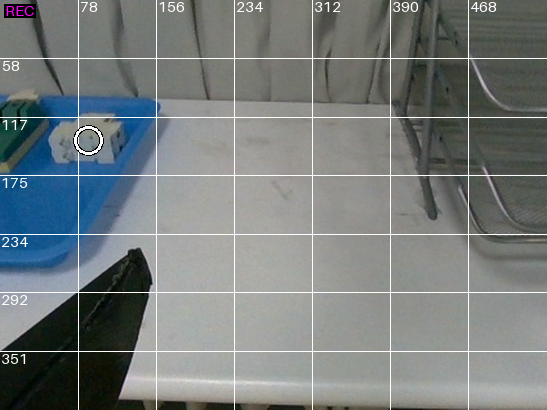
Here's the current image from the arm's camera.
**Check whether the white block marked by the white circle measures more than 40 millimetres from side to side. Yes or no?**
yes

